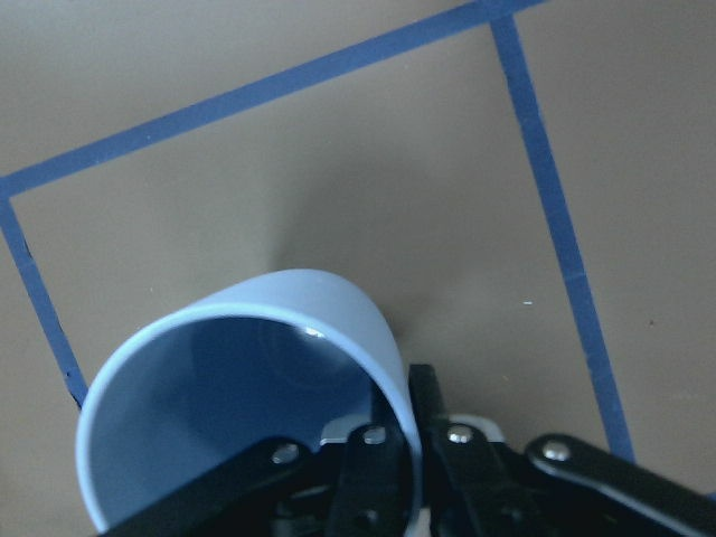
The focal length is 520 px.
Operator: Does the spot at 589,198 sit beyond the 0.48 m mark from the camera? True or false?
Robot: False.
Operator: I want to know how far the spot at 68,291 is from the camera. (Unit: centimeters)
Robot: Looks like 23.4 cm.
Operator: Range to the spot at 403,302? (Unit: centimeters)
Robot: Close to 22.3 cm.
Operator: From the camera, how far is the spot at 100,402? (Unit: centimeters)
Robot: Looks like 12.6 cm.
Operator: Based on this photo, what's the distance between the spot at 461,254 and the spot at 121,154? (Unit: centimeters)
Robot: About 15.4 cm apart.
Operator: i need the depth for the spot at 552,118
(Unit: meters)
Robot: Around 0.212 m.
